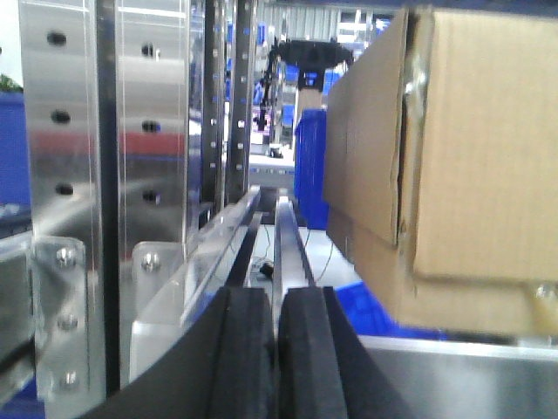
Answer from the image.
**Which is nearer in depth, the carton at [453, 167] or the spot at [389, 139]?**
The carton at [453, 167] is nearer.

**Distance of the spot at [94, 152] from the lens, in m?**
It's about 0.289 meters away.

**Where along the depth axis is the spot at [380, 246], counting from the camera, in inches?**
The camera is 11.8 inches from the spot at [380, 246].

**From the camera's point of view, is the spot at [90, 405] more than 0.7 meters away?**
No

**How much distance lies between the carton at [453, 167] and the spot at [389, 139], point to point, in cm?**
approx 4.9 centimeters

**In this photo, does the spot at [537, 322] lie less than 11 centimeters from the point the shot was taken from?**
No

